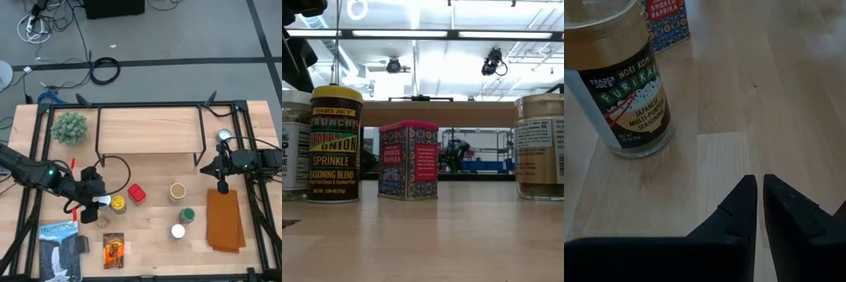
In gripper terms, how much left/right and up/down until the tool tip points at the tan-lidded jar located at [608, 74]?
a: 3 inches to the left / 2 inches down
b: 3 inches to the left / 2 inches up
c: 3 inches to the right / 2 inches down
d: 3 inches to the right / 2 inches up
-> b
